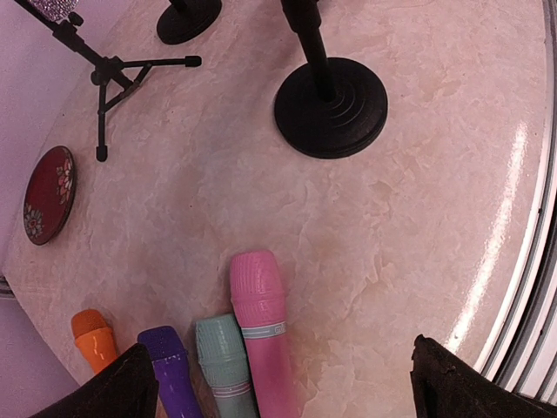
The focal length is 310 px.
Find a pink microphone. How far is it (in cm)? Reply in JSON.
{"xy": [256, 286], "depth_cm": 23.4}
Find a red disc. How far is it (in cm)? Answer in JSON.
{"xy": [50, 187], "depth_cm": 40.0}
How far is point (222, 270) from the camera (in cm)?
28.9
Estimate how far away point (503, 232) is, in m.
0.22
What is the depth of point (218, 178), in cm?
31.3
